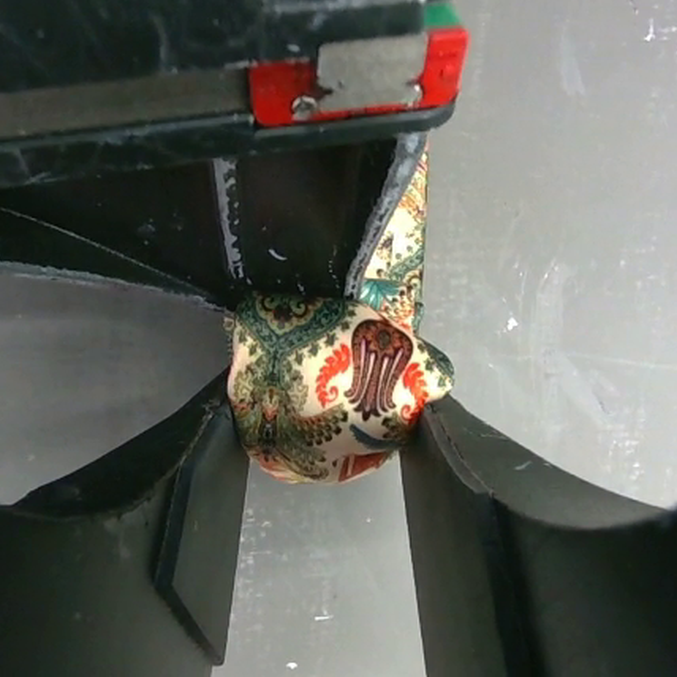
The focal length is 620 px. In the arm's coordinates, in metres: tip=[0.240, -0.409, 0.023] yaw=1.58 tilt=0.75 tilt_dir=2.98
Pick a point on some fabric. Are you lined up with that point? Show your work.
Fabric: pixel (332, 377)
Going straight down, the gripper lands at: (322, 377)
Error right in the picture ≈ -0.002 m
Error up in the picture ≈ 0.010 m
Picture right, in the arm's axes = (cos(yaw), sin(yaw)) = (cos(1.58), sin(1.58)) = (-0.009, 1.000)
Picture up, in the arm's axes = (-sin(yaw), cos(yaw)) = (-1.000, -0.009)
Move = error right * picture right + error up * picture up = -0.002 * (-0.009, 1.000) + 0.010 * (-1.000, -0.009) = (-0.010, -0.002) m
New position = tip + move = (0.240, -0.409) + (-0.010, -0.002) = (0.230, -0.411) m
Length of the move = sqrt((-0.010)^2 + (-0.002)^2) = 0.010 m
Lined up (within 0.02 m)? 0.010 < 0.02, so yes
